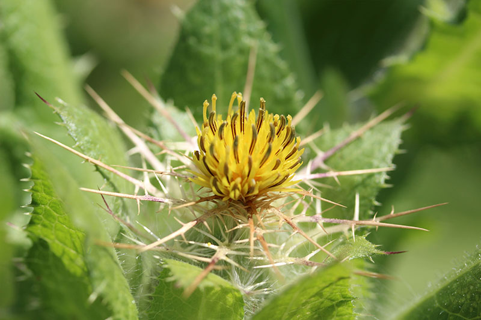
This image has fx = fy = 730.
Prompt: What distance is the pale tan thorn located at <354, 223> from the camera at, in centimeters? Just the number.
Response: 12.3

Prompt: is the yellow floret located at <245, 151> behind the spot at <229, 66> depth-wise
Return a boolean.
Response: false

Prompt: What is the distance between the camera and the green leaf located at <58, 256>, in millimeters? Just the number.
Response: 117

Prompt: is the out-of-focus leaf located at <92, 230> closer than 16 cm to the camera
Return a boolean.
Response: true

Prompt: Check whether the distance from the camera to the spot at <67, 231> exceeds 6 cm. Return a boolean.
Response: true

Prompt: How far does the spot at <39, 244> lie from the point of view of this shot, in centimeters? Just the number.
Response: 11.8

